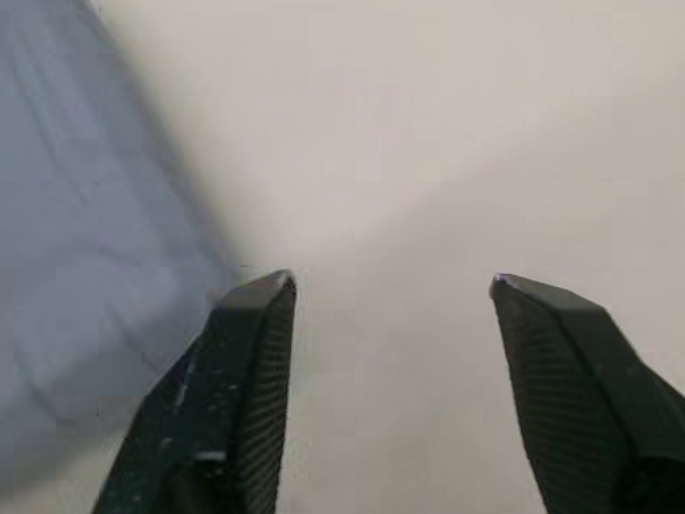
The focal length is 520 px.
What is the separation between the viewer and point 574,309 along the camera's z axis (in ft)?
0.241

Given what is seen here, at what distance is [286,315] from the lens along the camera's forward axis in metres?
0.085

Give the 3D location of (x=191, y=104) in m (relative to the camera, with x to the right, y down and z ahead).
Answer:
(-0.057, -0.057, 0.195)

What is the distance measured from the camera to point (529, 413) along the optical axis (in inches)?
3.26

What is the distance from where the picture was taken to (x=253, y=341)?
68 millimetres

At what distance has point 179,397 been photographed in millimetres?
62

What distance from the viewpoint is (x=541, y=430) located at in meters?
0.078

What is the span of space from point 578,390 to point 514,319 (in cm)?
2.4

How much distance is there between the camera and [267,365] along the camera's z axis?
0.070 meters

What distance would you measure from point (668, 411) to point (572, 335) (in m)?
0.014

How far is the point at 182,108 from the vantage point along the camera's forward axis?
19.4 centimetres

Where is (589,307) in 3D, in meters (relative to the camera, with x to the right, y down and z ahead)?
(0.036, 0.008, 0.075)

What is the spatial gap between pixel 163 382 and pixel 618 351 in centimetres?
5.8

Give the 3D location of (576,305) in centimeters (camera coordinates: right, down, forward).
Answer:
(3.5, 0.7, 7.6)

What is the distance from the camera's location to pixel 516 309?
87mm
